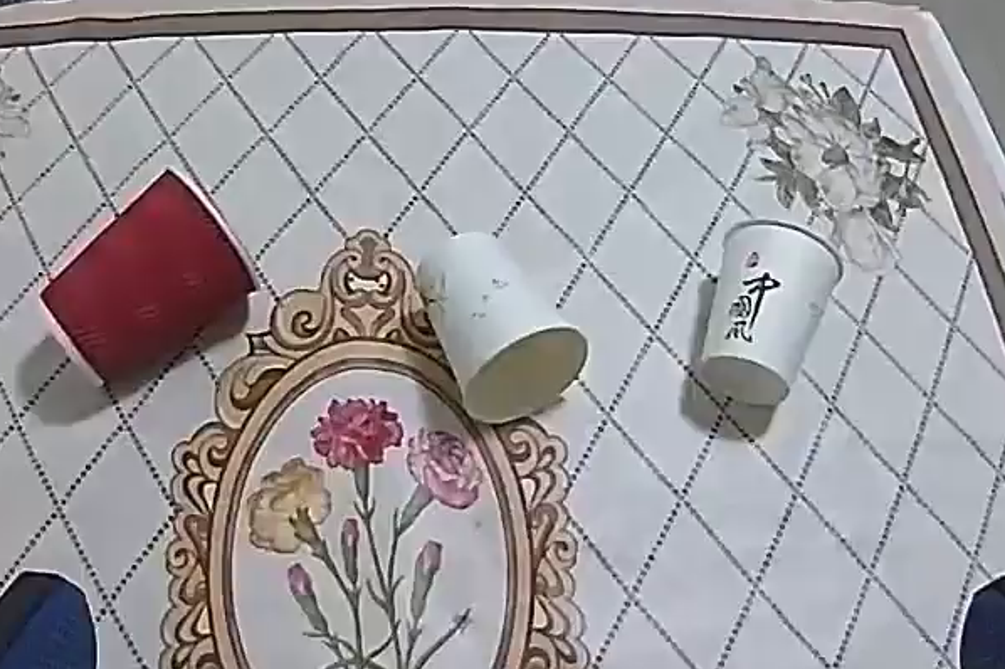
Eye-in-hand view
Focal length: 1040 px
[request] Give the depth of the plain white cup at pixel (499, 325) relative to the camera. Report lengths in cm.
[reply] Somewhere near 52.9 cm.
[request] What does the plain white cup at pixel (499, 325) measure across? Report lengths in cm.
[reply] 6.2 cm wide.
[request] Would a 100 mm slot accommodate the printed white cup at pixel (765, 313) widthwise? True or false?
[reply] True
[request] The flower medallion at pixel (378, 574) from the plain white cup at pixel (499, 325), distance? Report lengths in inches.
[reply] The distance is about 5.6 in.
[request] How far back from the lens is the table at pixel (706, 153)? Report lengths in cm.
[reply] Approximately 70.3 cm.
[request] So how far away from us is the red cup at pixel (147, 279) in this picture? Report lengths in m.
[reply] The depth is 0.528 m.
